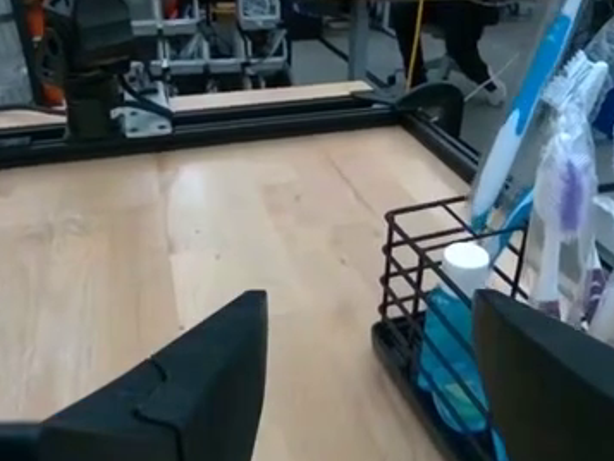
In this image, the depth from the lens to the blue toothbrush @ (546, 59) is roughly 229 millimeters.
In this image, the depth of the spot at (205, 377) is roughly 69 millimeters.
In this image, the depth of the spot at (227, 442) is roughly 77 millimeters.
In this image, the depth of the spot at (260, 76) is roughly 2185 millimeters.
